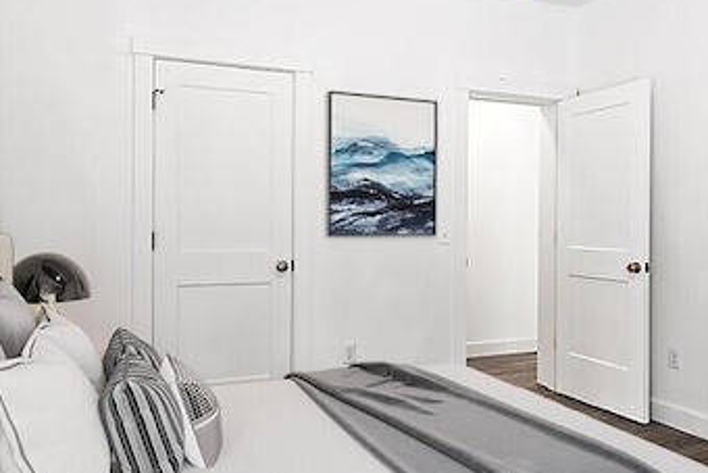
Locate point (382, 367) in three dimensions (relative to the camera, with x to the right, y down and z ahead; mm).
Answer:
(110, 501, 2578)

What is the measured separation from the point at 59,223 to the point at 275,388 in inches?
63.9

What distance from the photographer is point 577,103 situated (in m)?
4.34

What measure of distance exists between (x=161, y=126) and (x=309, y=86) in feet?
2.79

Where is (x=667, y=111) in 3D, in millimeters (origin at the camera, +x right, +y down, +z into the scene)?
(1802, -715, 3843)

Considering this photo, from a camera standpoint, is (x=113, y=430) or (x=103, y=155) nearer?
(x=113, y=430)

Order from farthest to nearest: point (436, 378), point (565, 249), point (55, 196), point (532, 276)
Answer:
point (532, 276) → point (565, 249) → point (55, 196) → point (436, 378)

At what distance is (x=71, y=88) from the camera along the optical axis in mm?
3426

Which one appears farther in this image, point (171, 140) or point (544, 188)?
point (544, 188)

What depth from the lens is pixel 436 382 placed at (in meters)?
2.34

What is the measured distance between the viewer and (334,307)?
156 inches

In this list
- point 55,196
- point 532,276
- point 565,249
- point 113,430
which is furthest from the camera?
point 532,276

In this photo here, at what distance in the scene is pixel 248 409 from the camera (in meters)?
2.15

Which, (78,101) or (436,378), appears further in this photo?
(78,101)

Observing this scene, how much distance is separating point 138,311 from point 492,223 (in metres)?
3.49

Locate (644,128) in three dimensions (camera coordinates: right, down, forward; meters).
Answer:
(1.66, -0.62, 3.83)

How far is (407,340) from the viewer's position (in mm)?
4146

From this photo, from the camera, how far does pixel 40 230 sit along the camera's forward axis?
11.0ft

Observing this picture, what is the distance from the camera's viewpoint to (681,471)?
5.26 ft

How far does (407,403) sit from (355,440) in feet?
1.08

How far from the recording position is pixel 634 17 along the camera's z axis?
4076mm

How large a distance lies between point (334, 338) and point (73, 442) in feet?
8.86

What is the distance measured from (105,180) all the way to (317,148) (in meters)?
1.15
